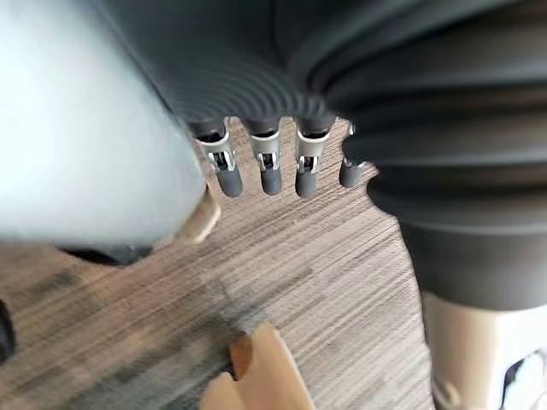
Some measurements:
Out of pixel <420, 32> and pixel <15, 182>, the one further from the camera is pixel <15, 182>.
From the look of it, pixel <531, 338> is 64 millimeters from the camera.
Pixel <531, 338> and pixel <465, 360> sit about 17 millimeters from each other.
The z-distance from the camera to pixel <465, 360> is 71 millimeters.
Straight-line distance, pixel <15, 182> to pixel <420, 32>: 110 millimeters.
Comparing pixel <291, 330> and pixel <200, 49>, the more distant object is pixel <291, 330>.
Relative to the camera, pixel <434, 346> sits at a depth of 78 millimeters.
